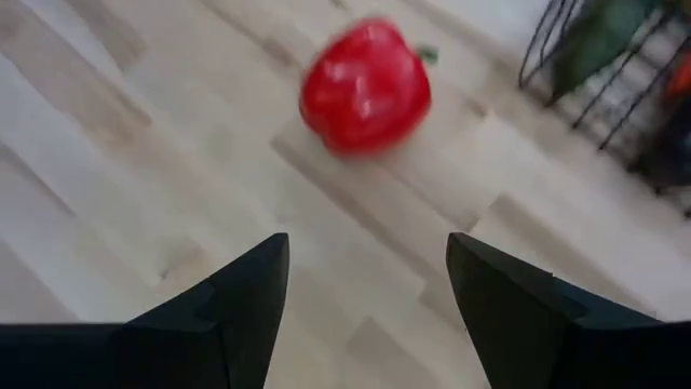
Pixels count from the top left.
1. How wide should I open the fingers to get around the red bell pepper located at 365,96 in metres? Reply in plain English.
I'd say 0.071 meters.
